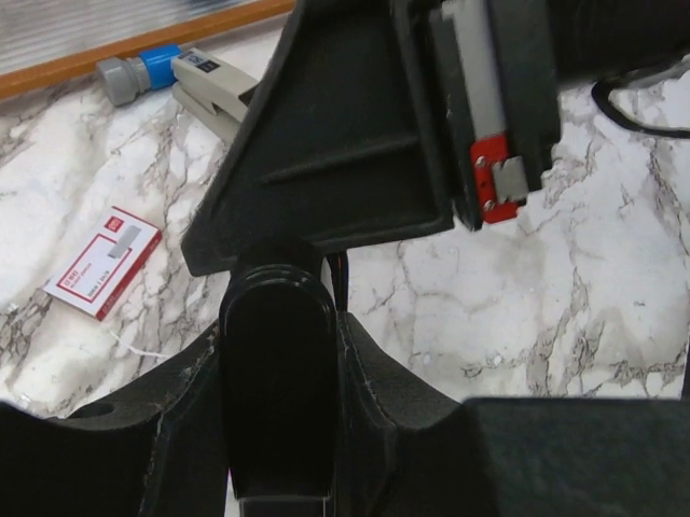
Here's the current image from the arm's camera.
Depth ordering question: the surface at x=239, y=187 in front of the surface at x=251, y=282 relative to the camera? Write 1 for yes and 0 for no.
0
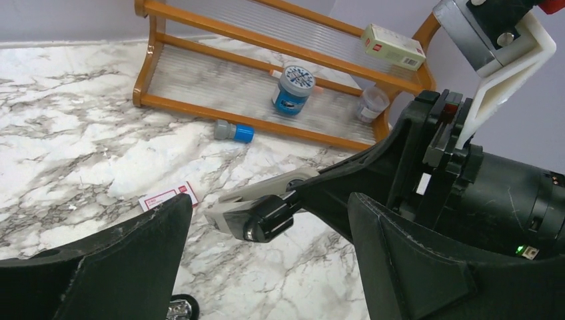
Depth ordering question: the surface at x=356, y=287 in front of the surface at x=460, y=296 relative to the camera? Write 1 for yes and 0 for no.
0
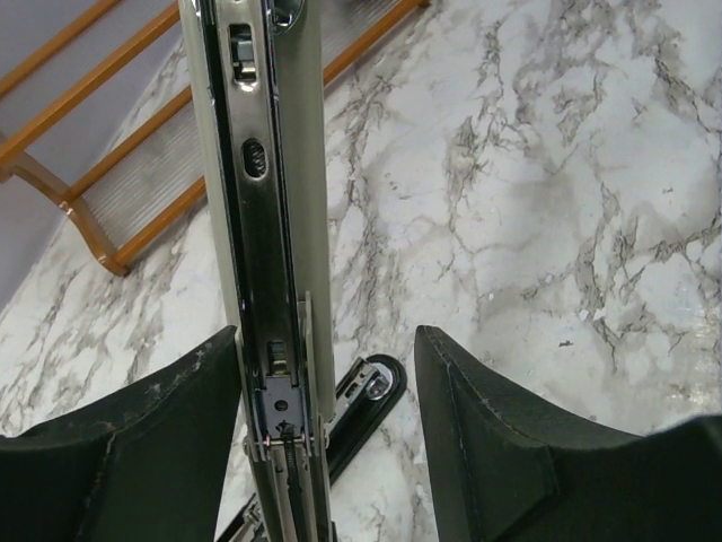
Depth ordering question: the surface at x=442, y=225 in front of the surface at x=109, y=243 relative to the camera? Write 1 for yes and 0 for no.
1
